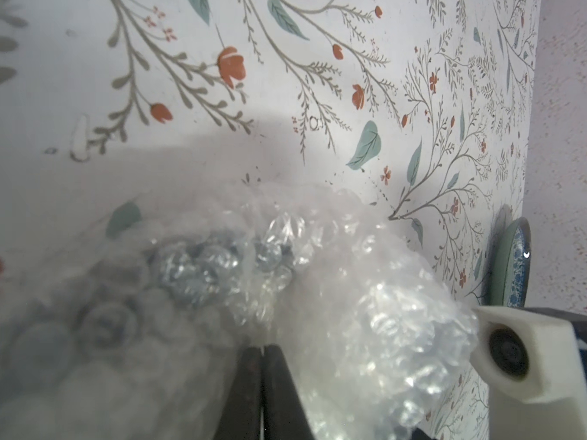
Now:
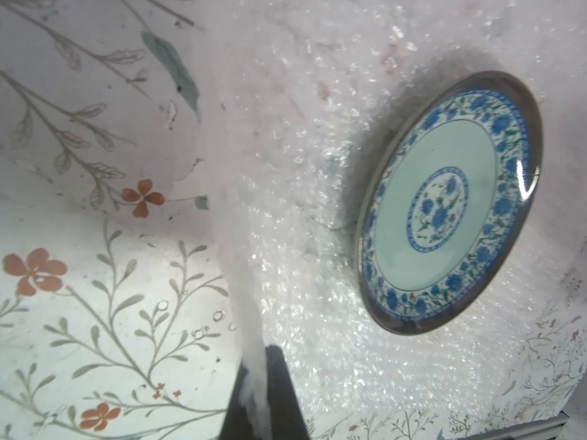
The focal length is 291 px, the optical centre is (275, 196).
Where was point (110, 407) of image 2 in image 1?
out of view
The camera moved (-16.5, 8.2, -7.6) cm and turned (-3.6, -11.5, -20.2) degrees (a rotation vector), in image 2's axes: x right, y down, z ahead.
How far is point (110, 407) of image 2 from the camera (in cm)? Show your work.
In image 1: out of view, so can't triangulate
Depth by eye ≈ 13.5 cm
